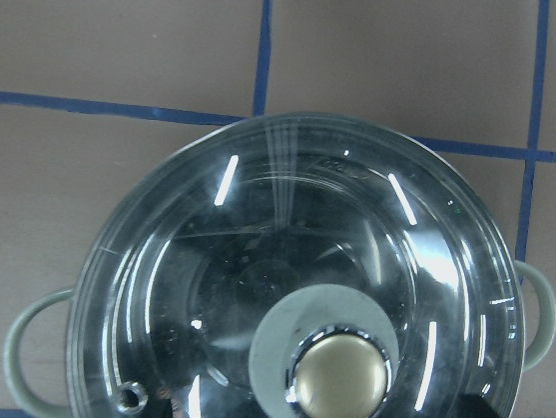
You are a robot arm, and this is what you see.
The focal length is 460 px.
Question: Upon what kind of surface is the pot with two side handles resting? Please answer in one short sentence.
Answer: The pot is resting on a tiled surface with blue lines between the tiles.

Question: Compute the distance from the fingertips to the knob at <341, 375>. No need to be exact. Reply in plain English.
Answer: Straight-line range from the fingertips to the knob at <341, 375>: 0.03 m.

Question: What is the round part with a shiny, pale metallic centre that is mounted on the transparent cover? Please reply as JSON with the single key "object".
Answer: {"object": "knob"}

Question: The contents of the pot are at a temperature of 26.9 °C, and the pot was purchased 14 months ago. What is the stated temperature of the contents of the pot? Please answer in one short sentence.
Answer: The contents of the pot are at 26.9 °C.

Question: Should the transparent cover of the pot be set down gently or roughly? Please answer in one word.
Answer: Gently

